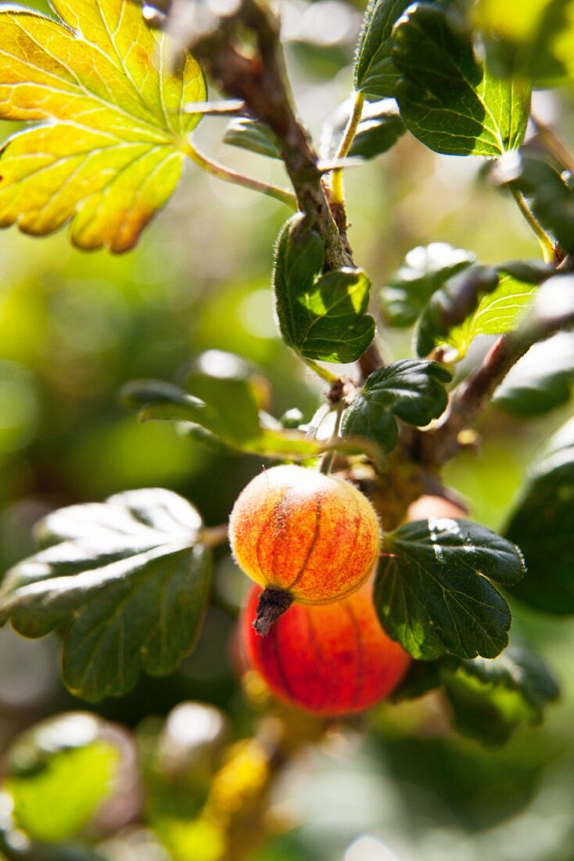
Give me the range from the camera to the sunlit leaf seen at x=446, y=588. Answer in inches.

About 4.2 in.

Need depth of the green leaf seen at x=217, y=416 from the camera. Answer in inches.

About 4.0 in.

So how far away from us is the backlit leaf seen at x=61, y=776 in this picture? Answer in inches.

About 6.0 in.

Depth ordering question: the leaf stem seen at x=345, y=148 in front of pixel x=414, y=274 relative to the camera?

Yes.

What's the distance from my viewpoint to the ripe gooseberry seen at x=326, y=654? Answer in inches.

About 4.8 in.

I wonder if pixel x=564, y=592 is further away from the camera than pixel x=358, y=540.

Yes.

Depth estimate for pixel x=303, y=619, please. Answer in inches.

About 4.8 in.

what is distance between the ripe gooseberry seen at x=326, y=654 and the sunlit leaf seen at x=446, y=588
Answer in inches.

About 0.8 in.

